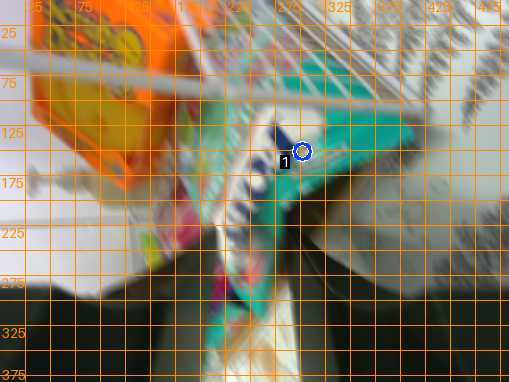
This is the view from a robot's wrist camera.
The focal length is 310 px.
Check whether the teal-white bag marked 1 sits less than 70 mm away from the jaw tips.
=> yes
